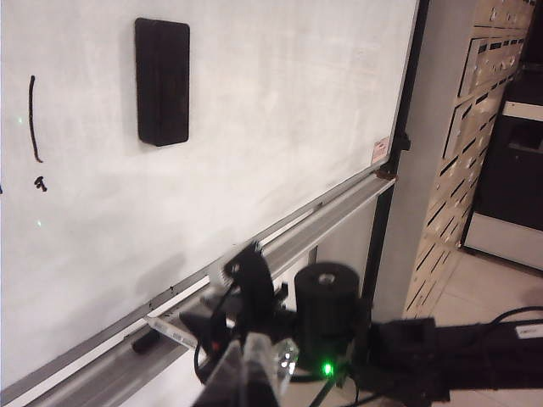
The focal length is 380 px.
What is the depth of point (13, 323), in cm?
36.8
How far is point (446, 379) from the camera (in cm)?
35.3
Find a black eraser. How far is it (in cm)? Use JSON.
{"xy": [162, 81], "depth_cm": 39.3}
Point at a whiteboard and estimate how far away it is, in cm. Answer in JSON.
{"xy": [279, 103], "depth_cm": 61.3}
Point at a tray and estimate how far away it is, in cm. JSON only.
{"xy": [321, 225], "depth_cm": 80.8}
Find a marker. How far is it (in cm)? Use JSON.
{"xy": [170, 334], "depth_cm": 49.4}
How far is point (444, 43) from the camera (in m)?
1.017
